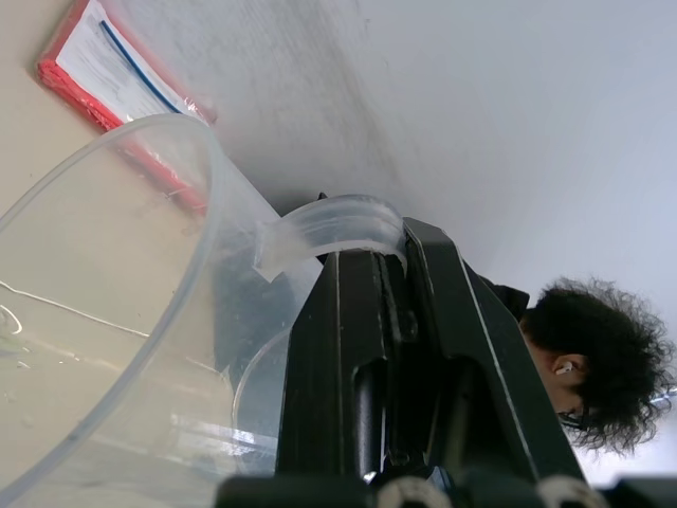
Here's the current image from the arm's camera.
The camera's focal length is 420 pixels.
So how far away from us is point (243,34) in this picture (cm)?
~61.4 centimeters
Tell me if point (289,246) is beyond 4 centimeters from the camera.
yes
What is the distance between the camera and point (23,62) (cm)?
~37.7 centimeters
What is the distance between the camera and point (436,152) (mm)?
~829 millimeters
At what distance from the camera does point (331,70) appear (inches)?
~26.8 inches
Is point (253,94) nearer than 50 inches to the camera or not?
yes
